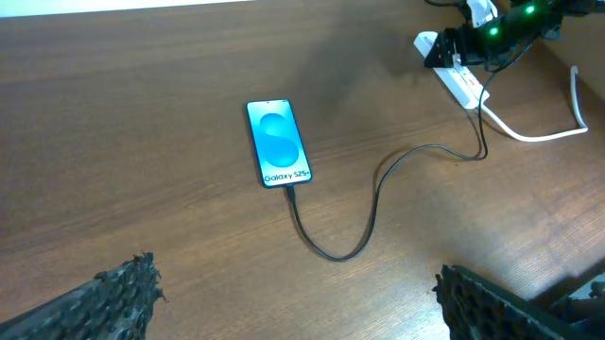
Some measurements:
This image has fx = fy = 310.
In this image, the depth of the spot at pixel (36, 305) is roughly 33 centimetres.
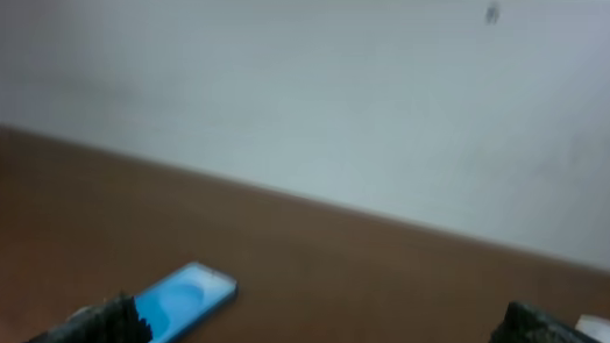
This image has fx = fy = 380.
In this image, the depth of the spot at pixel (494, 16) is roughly 52 centimetres.
